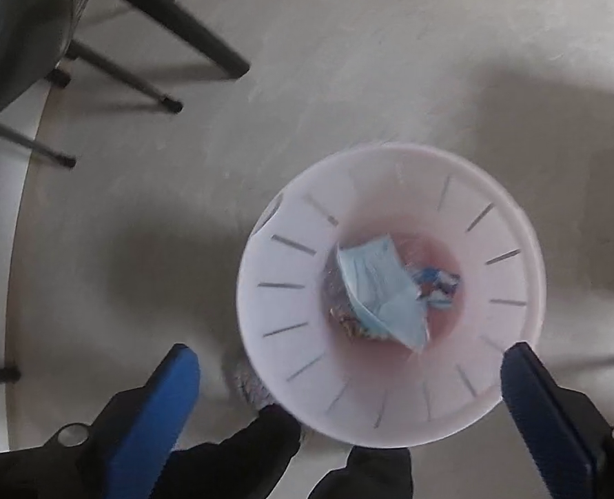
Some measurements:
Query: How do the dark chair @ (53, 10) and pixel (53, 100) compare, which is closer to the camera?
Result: The dark chair @ (53, 10)
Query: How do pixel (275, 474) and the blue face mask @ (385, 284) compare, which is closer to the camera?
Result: The blue face mask @ (385, 284)
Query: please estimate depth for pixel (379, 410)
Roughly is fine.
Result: 38 cm
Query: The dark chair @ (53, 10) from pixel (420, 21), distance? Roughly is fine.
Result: 81 cm
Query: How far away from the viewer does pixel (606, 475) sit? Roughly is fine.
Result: 6 cm
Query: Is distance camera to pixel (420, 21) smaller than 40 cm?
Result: No
